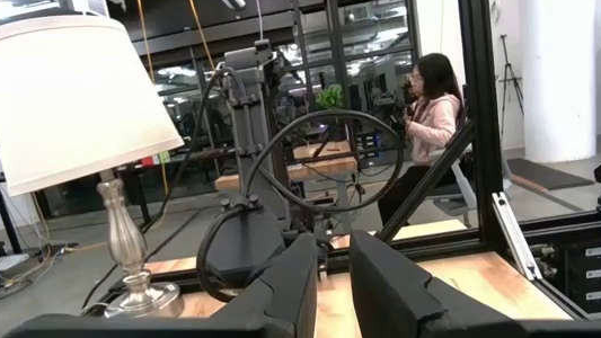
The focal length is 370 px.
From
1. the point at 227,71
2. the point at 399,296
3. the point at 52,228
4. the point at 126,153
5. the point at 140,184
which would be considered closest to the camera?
the point at 399,296

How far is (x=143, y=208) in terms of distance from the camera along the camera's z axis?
173.68 inches

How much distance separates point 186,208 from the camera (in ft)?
14.665

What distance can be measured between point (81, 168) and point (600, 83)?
15.956ft

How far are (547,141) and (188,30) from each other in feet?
13.949

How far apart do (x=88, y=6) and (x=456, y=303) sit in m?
4.882

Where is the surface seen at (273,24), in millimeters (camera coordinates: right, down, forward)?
(-340, -1804, 4637)

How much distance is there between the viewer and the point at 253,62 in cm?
49.2

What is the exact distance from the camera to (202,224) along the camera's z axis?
12.502ft

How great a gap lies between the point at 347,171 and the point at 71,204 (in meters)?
4.788

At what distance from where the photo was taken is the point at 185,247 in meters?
3.221

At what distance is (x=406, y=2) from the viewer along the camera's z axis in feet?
14.963

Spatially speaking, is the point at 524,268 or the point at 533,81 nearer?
the point at 524,268

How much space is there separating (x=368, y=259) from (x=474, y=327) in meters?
0.039

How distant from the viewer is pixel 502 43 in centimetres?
412.9

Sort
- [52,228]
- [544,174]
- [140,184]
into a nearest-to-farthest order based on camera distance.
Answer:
[544,174]
[140,184]
[52,228]

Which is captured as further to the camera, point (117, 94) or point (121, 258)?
point (121, 258)

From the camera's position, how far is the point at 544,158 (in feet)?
12.628

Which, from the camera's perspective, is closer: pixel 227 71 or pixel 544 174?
pixel 227 71

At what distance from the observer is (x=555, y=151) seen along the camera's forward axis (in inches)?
149.48

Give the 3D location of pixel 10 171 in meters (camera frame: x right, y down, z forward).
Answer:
(-0.387, 0.004, 0.483)

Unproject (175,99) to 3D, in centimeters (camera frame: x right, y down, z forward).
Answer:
(-158.8, -87.4, 466.9)

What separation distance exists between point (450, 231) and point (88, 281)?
3184 millimetres
